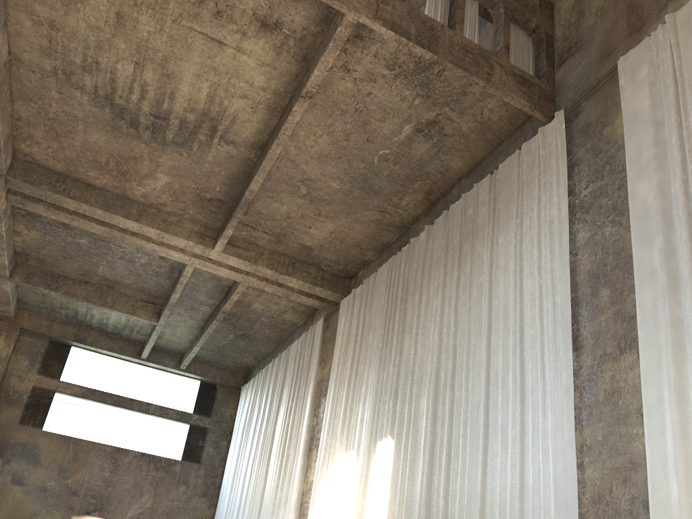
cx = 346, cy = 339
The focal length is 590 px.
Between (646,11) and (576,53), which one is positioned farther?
(576,53)

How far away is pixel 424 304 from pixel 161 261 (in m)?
8.30

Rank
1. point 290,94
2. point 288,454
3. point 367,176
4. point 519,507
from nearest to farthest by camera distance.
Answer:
point 519,507
point 290,94
point 367,176
point 288,454

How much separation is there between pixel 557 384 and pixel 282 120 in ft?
21.2

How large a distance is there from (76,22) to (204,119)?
8.09 ft

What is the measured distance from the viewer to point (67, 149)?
1229 centimetres

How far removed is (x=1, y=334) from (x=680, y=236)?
20.3m

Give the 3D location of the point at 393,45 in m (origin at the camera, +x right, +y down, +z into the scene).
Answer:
(0.73, -4.48, 9.04)

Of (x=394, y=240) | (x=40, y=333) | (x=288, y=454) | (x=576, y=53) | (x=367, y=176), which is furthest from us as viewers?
(x=40, y=333)

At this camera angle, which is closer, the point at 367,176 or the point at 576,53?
the point at 576,53

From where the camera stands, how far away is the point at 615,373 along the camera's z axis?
6698 mm

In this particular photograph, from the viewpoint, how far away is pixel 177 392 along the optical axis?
4993 centimetres

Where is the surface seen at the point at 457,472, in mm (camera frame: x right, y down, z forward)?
(1610, 1925, 8602)

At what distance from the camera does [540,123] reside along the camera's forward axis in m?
9.60

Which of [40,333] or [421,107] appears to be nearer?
[421,107]

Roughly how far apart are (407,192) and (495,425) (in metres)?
5.81

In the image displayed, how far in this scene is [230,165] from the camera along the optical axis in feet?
39.6

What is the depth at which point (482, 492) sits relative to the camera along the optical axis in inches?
310

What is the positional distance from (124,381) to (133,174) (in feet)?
128

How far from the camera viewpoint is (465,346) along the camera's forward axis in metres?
9.40

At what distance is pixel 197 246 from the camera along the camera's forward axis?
14.0 m

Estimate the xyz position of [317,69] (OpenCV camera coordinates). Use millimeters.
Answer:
(-423, -4080, 8957)

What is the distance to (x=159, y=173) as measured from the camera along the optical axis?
12.6 metres
